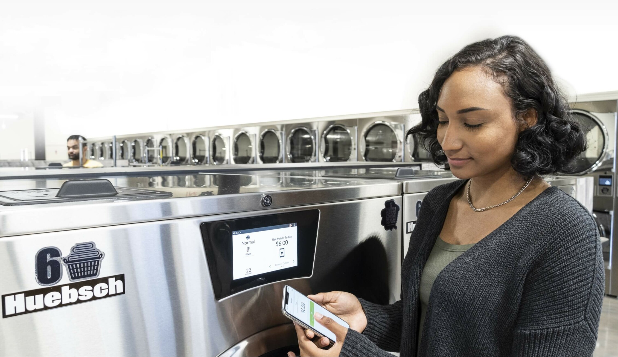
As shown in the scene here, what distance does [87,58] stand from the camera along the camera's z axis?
9.07ft

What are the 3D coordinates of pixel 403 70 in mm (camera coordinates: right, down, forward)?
(1014, -1158, 4500)

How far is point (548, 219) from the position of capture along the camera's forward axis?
67cm

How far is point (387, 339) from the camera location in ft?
3.04

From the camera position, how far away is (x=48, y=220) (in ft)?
1.69

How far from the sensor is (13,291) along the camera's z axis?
494mm

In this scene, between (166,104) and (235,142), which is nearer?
(235,142)

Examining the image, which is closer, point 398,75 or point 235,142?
point 398,75

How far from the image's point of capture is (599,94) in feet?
12.0

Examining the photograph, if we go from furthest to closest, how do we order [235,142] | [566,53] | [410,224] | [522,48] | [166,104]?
[166,104], [235,142], [566,53], [410,224], [522,48]

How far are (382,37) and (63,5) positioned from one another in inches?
123

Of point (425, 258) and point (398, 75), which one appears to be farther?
point (398, 75)

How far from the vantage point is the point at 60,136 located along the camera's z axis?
119 inches

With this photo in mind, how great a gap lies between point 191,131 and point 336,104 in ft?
10.7

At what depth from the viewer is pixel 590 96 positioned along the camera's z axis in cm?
370

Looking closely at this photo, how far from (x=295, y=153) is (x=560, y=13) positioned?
3.31 metres

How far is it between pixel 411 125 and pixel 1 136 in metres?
4.29

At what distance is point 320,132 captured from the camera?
5.18 metres

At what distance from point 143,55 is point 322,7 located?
2.22 meters

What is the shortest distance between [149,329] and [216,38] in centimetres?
315

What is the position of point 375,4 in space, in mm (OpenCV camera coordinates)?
(694, -1818, 4387)

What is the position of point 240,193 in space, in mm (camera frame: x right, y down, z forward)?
(-117, 26, 715)

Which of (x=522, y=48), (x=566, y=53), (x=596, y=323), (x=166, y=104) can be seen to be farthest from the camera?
(x=166, y=104)
